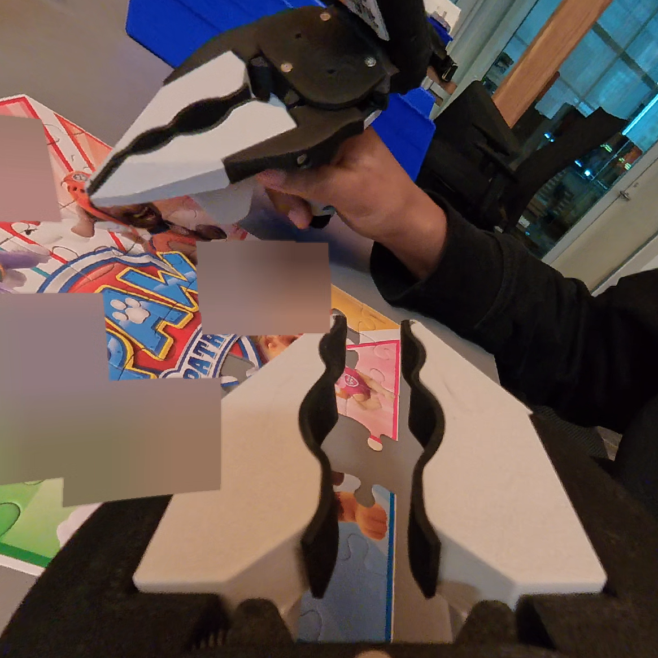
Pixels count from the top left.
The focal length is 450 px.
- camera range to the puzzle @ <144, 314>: 22 cm
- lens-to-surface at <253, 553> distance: 7 cm
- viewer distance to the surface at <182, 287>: 24 cm
